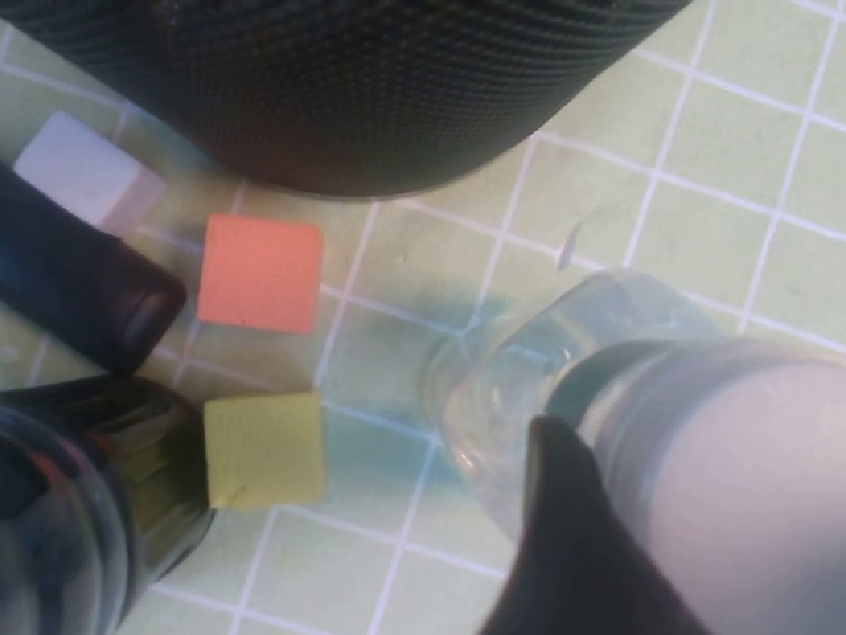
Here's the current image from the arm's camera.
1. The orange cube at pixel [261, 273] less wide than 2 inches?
Yes
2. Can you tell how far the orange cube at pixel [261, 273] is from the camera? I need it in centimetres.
Its depth is about 26.3 centimetres.
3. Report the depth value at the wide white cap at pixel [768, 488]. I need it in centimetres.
8.8 centimetres, roughly.
